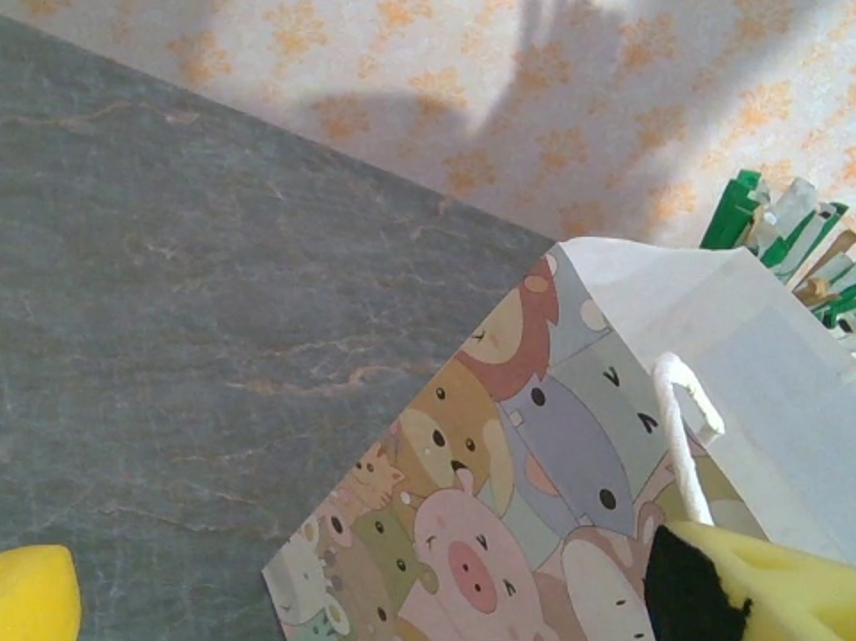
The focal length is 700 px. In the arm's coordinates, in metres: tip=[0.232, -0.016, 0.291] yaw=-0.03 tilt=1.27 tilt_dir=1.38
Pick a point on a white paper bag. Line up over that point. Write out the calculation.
White paper bag: pixel (828, 463)
Going straight down, the gripper lands: below the picture
Gap right in the picture ~ 0.217 m
Gap up in the picture ~ 0.099 m
Picture right, in the arm's axes = (cos(yaw), sin(yaw)) = (cos(-0.03), sin(-0.03)) = (1.000, -0.030)
Picture up, in the arm's axes = (-sin(yaw), cos(yaw)) = (0.030, 1.000)
Move = gap right * picture right + gap up * picture up = 0.217 * (1.000, -0.030) + 0.099 * (0.030, 1.000) = (0.220, 0.092) m
Target = tip + move = (0.232, -0.016) + (0.220, 0.092) = (0.452, 0.076) m
Distance to move = sqrt(0.220**2 + 0.092**2) = 0.238 m
Lined up before the move (within 0.02 m)? 0.238 >= 0.02, so no
